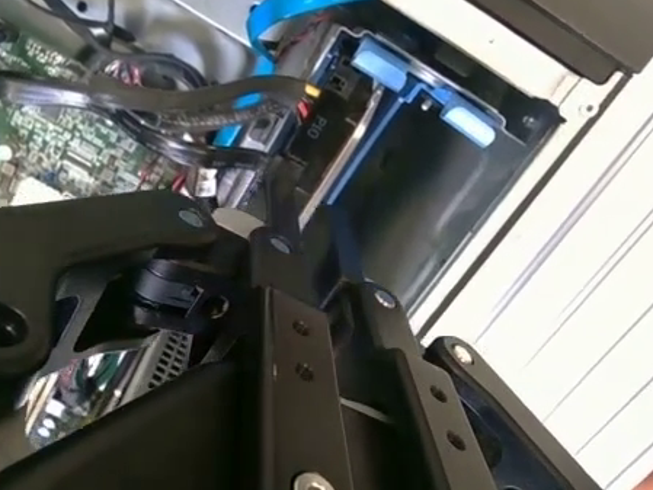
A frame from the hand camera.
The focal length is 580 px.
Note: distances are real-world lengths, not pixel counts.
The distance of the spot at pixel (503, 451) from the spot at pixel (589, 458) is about 37 centimeters.
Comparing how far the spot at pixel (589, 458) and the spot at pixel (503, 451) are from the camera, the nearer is the spot at pixel (503, 451).
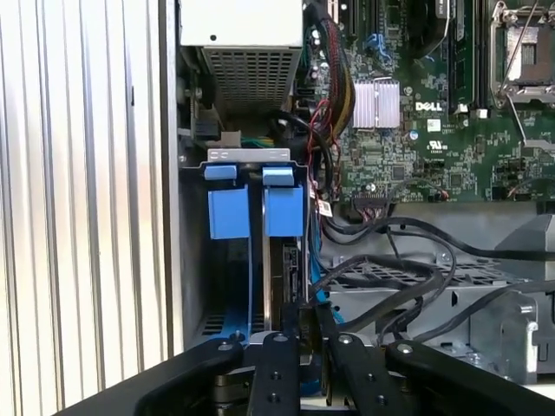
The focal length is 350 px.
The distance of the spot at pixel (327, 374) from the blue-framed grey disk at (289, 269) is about 9 centimeters.
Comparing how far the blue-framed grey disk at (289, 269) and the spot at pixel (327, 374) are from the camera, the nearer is the spot at pixel (327, 374).
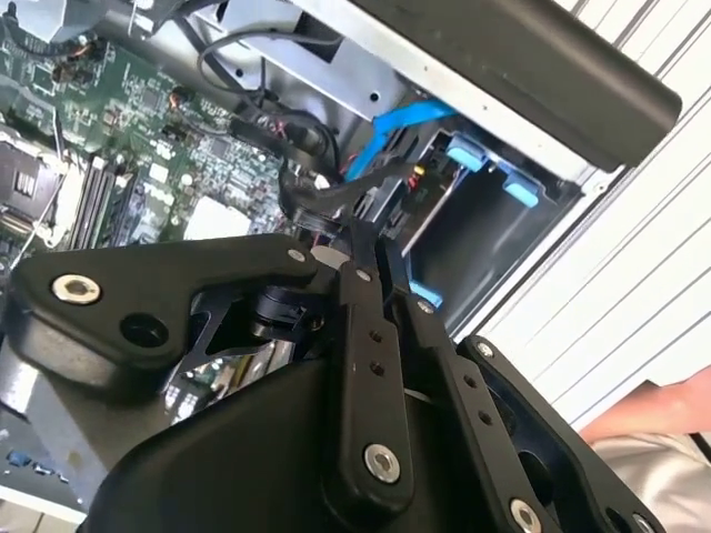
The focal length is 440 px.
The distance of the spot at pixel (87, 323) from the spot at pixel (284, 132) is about 29 centimeters.
